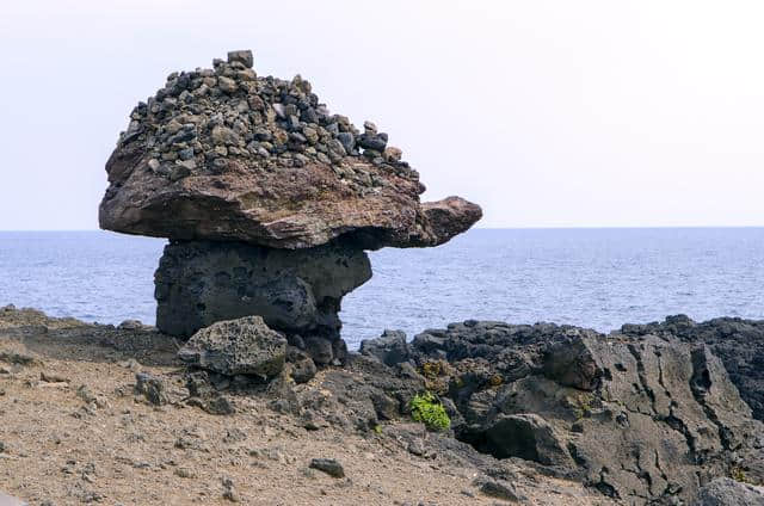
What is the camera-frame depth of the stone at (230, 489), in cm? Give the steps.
Edge pixels: (224, 477), (233, 503)
True span across the line of sight ≈ 33.4 cm
Apparent span = √((233 − 224)² + (503 − 477)²) = 28 px
Focal length ≈ 980 px
Depth = focal length × true span / apparent span = 980 × 33.4 / 28 = 1169.0 cm
